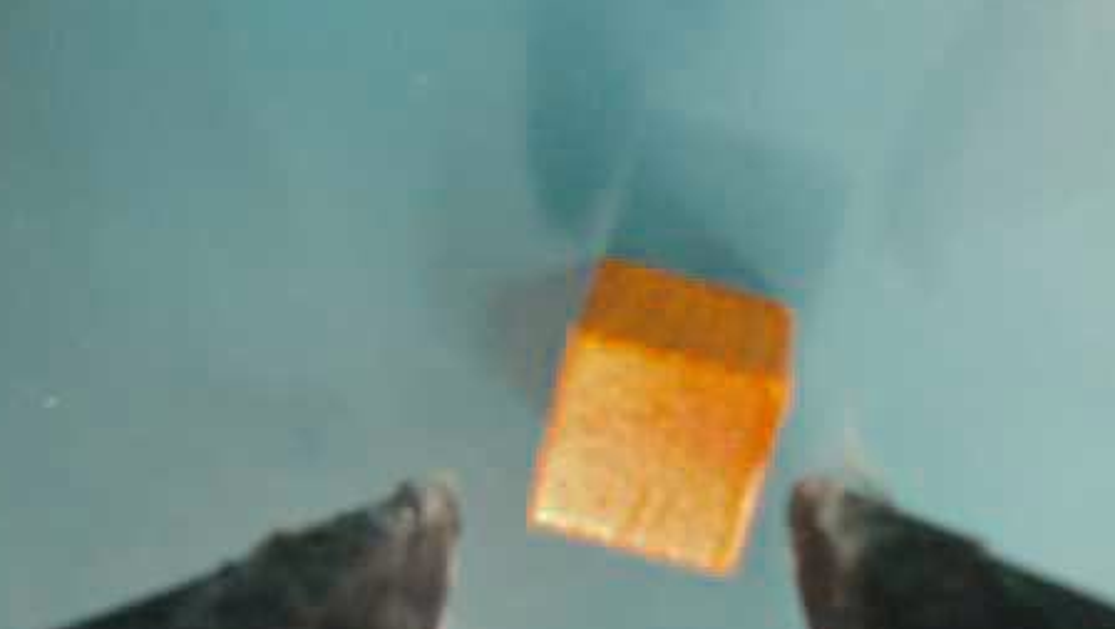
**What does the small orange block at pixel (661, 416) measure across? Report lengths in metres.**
0.025 m

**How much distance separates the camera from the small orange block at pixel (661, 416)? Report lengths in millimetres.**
180 mm

